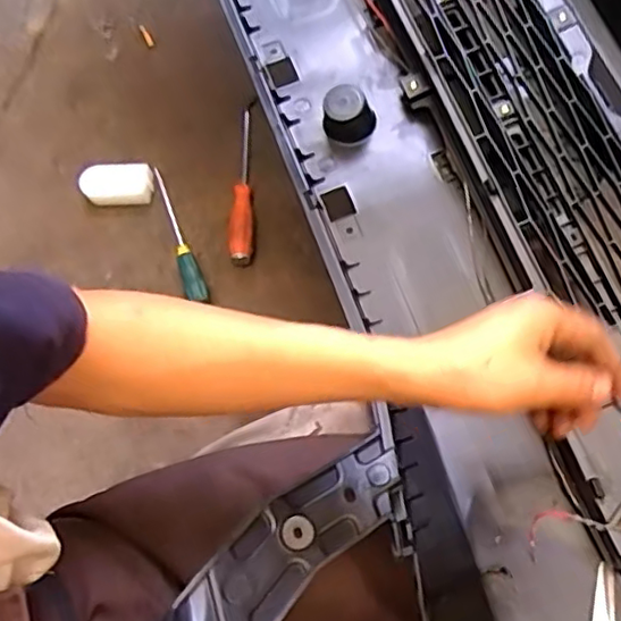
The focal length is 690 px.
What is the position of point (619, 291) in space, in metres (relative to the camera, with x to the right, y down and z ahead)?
(0.261, -0.016, 0.562)

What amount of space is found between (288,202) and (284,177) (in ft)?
0.127

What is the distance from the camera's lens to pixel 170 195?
1.080m

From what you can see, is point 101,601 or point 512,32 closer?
point 101,601

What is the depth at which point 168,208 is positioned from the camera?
41.26 inches

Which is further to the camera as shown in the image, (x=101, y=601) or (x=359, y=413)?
(x=359, y=413)

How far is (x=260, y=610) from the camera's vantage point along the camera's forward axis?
410mm

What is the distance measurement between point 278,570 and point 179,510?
100mm

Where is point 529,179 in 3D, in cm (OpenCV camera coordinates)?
(20.1, -11.9, 61.8)

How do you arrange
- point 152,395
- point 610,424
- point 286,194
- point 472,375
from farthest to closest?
point 286,194
point 610,424
point 152,395
point 472,375

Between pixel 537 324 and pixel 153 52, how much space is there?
0.983m

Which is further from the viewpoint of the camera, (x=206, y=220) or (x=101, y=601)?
(x=206, y=220)

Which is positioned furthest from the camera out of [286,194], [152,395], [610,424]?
[286,194]

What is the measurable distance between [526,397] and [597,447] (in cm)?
17.7

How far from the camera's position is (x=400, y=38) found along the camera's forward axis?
73.2cm

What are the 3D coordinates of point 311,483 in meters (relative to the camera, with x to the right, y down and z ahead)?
(0.001, 0.122, 0.482)

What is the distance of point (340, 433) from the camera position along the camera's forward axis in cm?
55.7

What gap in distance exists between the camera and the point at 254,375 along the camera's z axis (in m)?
0.411

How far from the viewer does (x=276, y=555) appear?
1.428 feet

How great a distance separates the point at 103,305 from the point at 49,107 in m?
0.835

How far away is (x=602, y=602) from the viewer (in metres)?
0.494

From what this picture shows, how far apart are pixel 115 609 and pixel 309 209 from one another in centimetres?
37.7

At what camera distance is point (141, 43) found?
1.198 metres
